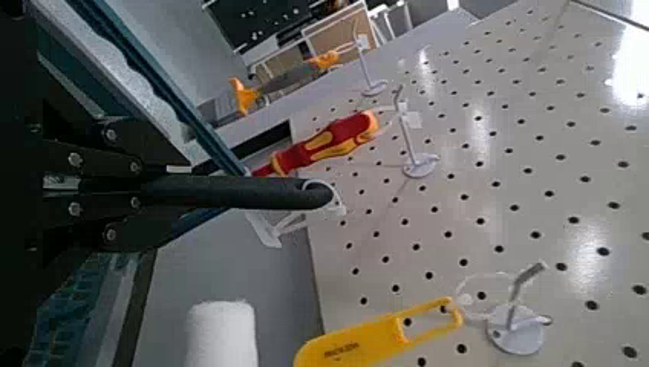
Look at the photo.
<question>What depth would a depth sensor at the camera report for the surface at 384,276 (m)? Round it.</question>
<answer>0.28 m</answer>
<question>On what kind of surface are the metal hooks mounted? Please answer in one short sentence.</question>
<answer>The hooks are mounted on a light-coloured perforated board.</answer>
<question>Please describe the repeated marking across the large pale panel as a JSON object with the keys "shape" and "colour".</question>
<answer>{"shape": "round holes", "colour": "dark"}</answer>
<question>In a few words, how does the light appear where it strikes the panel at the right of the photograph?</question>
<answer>Bright, glaring reflections</answer>
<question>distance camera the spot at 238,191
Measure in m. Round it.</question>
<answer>0.13 m</answer>
